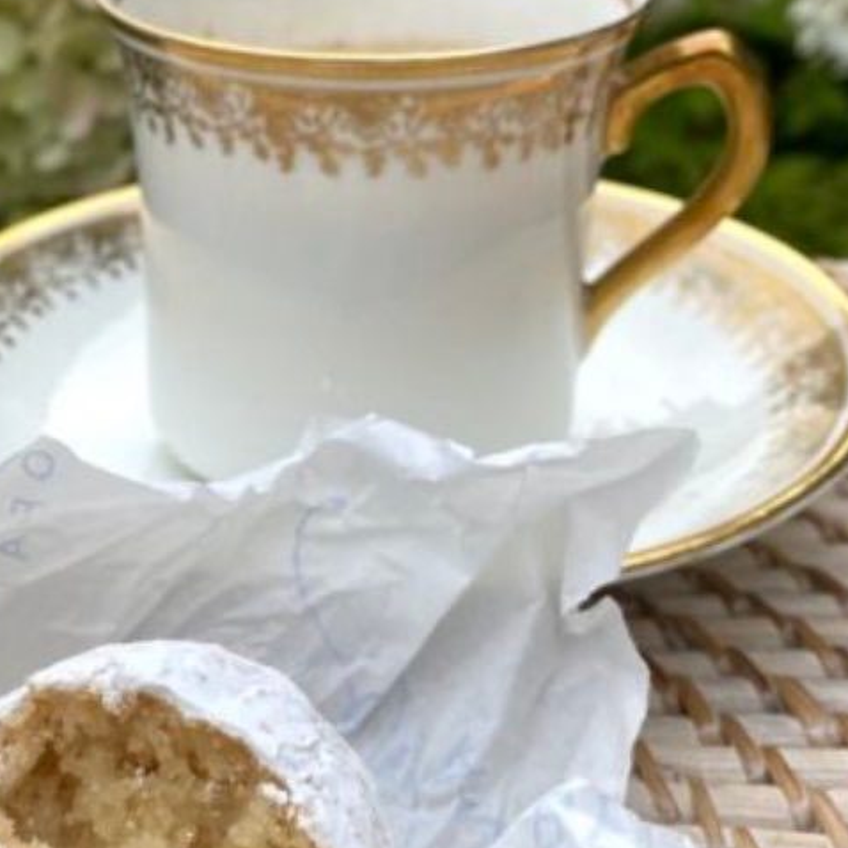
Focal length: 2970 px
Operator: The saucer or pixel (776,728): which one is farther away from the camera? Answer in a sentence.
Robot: Of the pair the saucer and pixel (776,728), the one farther out is the saucer.
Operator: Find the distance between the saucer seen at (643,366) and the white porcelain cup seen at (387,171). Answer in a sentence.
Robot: Measured point to point, the saucer seen at (643,366) and the white porcelain cup seen at (387,171) are 7.5 cm apart.
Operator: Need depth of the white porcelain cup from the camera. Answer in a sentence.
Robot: The white porcelain cup lies at roughly 37.0 cm from the camera.
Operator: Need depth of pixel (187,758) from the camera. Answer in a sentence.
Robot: The camera's distance to pixel (187,758) comes out to 30.9 cm.
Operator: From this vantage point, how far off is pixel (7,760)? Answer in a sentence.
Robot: The camera sees pixel (7,760) at a depth of 30.7 cm.
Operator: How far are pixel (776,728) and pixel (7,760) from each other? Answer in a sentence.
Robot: The 3D distance between pixel (776,728) and pixel (7,760) comes to 9.5 cm.
